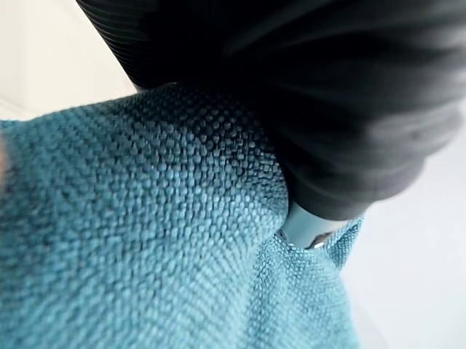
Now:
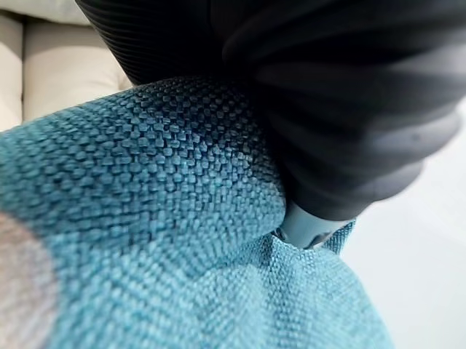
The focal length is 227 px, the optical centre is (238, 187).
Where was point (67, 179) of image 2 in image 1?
moved
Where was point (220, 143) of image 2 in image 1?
moved
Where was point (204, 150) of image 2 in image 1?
moved
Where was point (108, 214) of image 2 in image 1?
moved
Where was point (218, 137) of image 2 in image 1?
moved
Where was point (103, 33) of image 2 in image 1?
on the gripper
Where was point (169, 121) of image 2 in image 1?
moved
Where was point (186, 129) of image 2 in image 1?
moved
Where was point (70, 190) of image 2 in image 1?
moved
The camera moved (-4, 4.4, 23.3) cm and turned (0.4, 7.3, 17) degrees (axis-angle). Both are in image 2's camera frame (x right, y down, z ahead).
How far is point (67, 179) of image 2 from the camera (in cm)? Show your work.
Match in image 1: it moved, so can't triangulate
Depth by eye ≈ 5.0 cm
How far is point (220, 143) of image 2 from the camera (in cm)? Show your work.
Match in image 1: it moved, so can't triangulate
Depth by eye ≈ 6.3 cm
